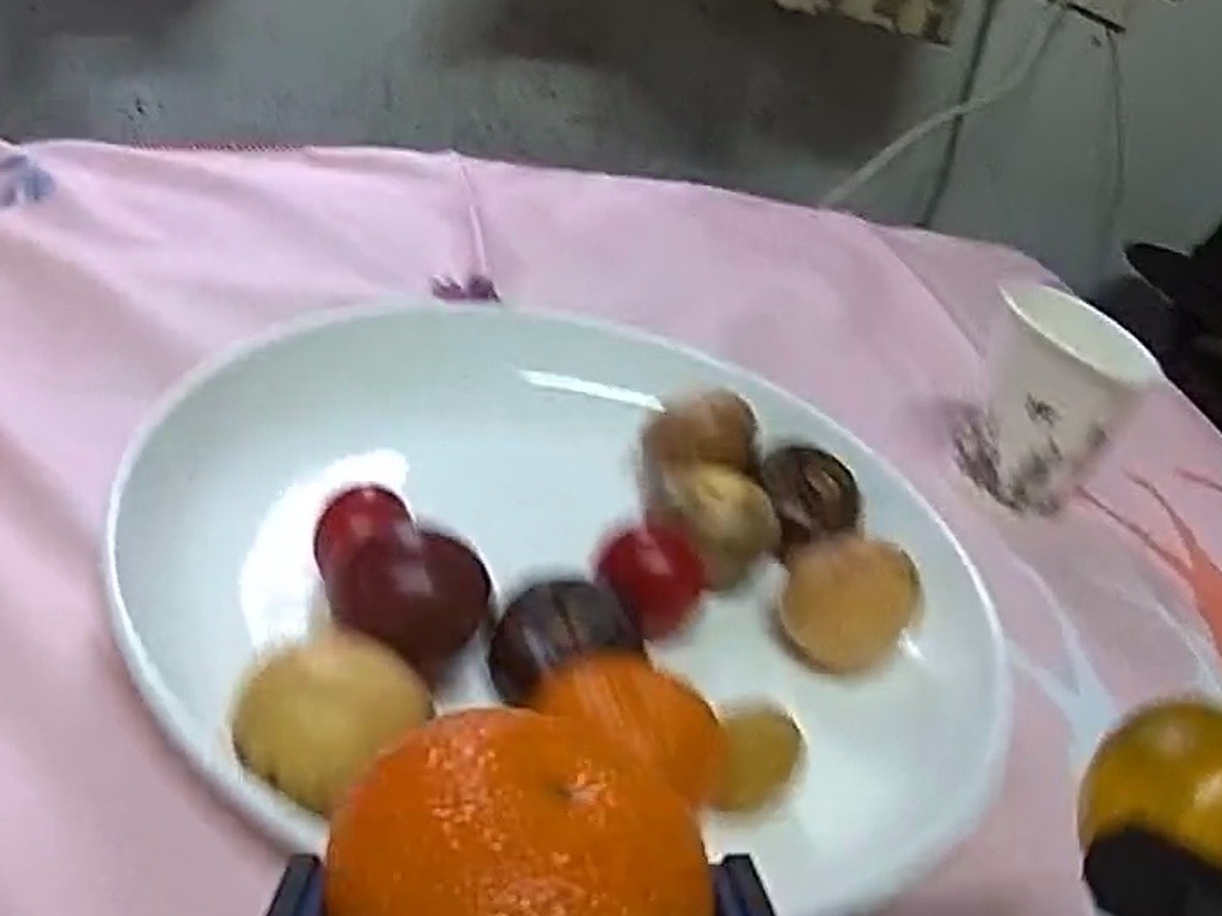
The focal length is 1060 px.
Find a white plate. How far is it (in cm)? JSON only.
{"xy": [492, 415], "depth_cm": 35.9}
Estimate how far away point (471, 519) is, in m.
0.325
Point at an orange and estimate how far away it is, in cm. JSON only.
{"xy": [519, 903], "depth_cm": 10.2}
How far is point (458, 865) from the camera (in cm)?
10.4
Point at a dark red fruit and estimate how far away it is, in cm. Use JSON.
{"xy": [653, 569], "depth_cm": 28.5}
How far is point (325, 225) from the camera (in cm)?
44.9
